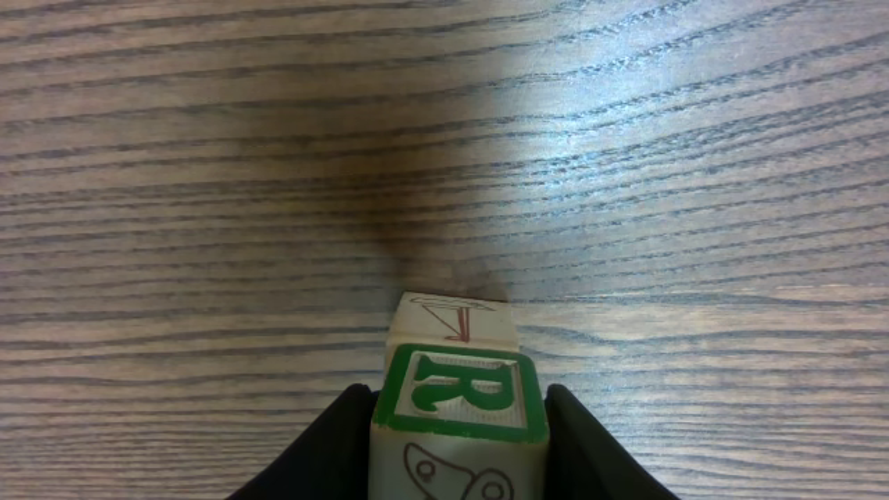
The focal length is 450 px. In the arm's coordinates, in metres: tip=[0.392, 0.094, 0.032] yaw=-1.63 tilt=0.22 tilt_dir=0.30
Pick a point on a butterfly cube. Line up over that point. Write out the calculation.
Butterfly cube: pixel (459, 424)
Spot straight below the gripper: (441, 410)
Error right in the image ~ 0.004 m
Error up in the image ~ 0.009 m, after correcting for the viewing angle (in raw pixels, the point is below the landing spot)
Image right, in the arm's axes = (cos(yaw), sin(yaw)) = (cos(-1.63), sin(-1.63)) = (-0.059, -0.998)
Image up, in the arm's axes = (-sin(yaw), cos(yaw)) = (0.998, -0.059)
Move = error right * image right + error up * image up = 0.004 * (-0.059, -0.998) + 0.009 * (0.998, -0.059) = (0.009, -0.005) m
Target = tip + move = (0.392, 0.094) + (0.009, -0.005) = (0.401, 0.089) m
Length of the move = sqrt(0.009**2 + (-0.005)**2) = 0.010 m
Lined up to begin with (within 0.02 m)? 0.010 < 0.02, so yes
